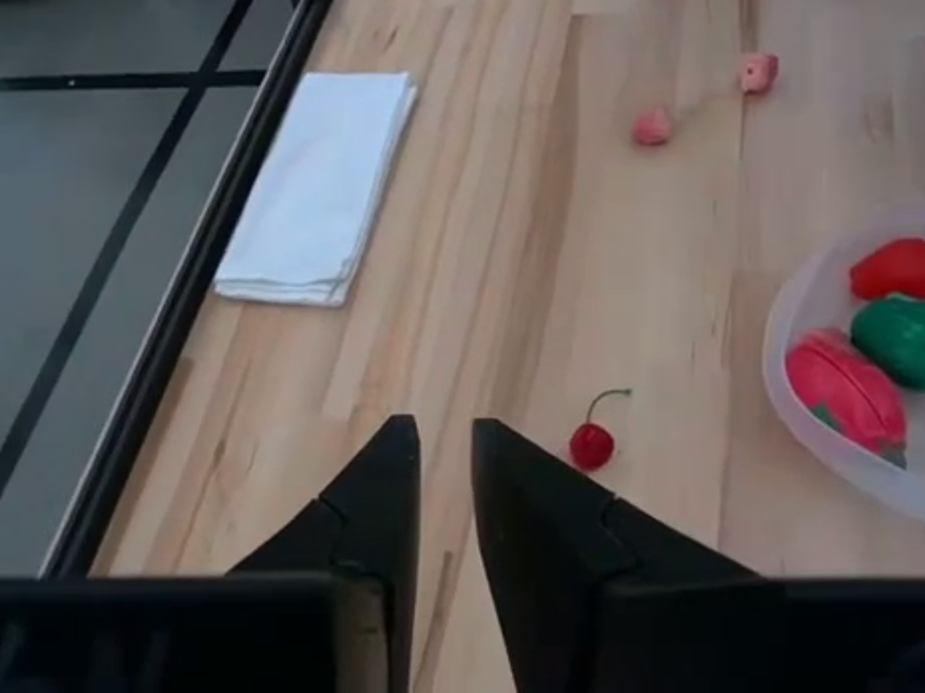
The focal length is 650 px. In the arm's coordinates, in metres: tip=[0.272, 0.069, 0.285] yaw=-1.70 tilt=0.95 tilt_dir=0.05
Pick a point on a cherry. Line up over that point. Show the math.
Cherry: pixel (593, 445)
Spot straight below the gripper: (545, 663)
Gap right in the picture ≈ 0.044 m
Gap up in the picture ≈ 0.114 m
Picture right, in the arm's axes = (cos(yaw), sin(yaw)) = (cos(-1.70), sin(-1.70)) = (-0.129, -0.992)
Picture up, in the arm's axes = (-sin(yaw), cos(yaw)) = (0.992, -0.129)
Move = gap right * picture right + gap up * picture up = 0.044 * (-0.129, -0.992) + 0.114 * (0.992, -0.129) = (0.107, -0.058) m
New position = tip + move = (0.272, 0.069) + (0.107, -0.058) = (0.379, 0.011) m
Distance to move = sqrt(0.107^2 + (-0.058)^2) = 0.122 m
Lined up to begin with (within 0.02 m)? 0.122 >= 0.02, so no
